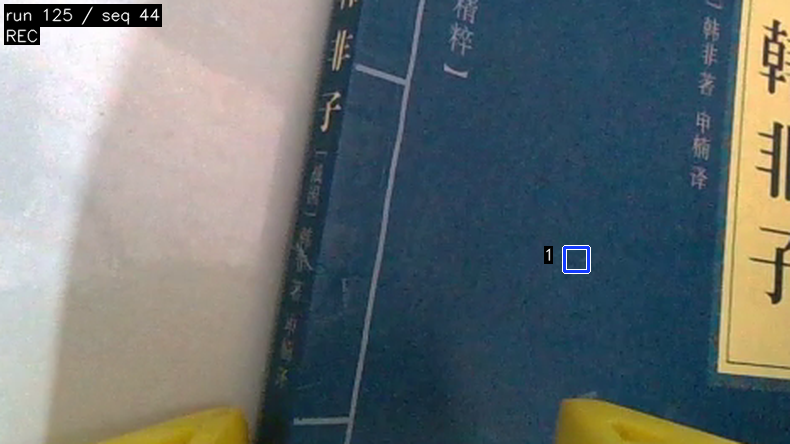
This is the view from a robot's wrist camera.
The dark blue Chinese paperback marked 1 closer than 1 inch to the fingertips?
No.
